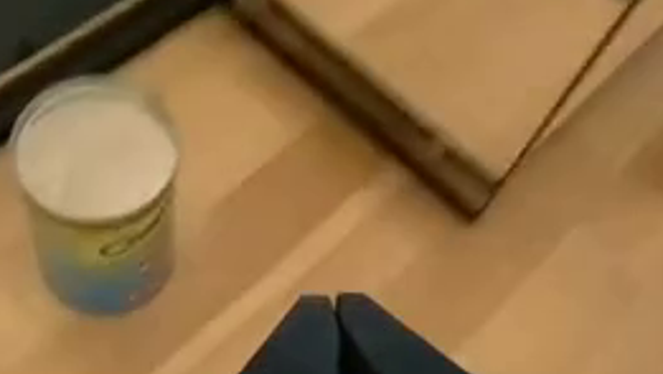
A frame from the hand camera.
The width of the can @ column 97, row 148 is 57 mm.
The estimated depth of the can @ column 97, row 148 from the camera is 332 mm.
